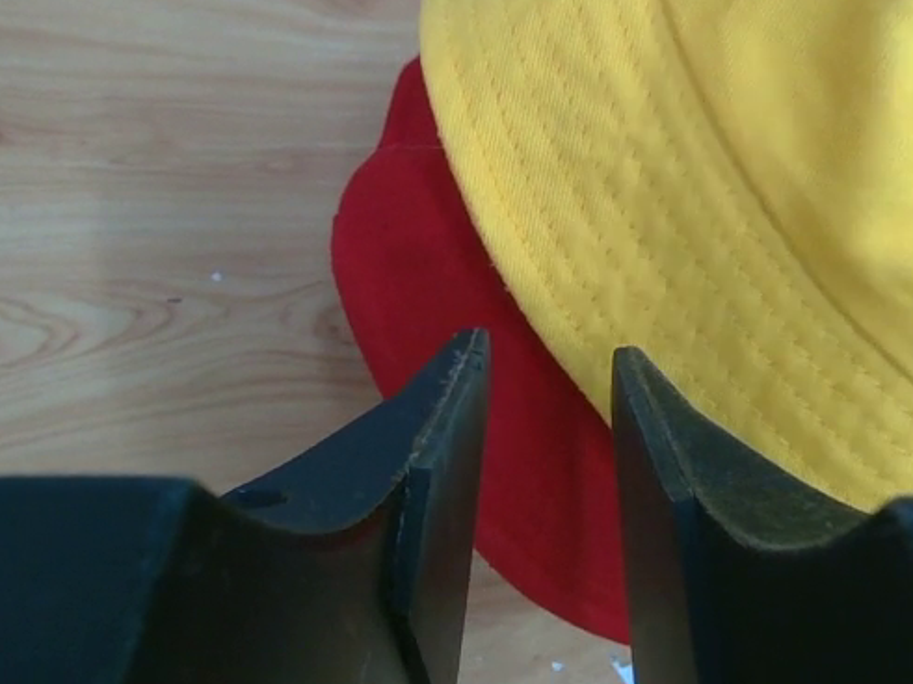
Compared with the fingertips, the yellow hat sits off to the side by 5.5 centimetres right.
The distance from the fingertips to the red brim is 4.0 centimetres.
Ignoring sideways offset, the yellow hat is ahead of the fingertips along the tool axis by 2.4 centimetres.
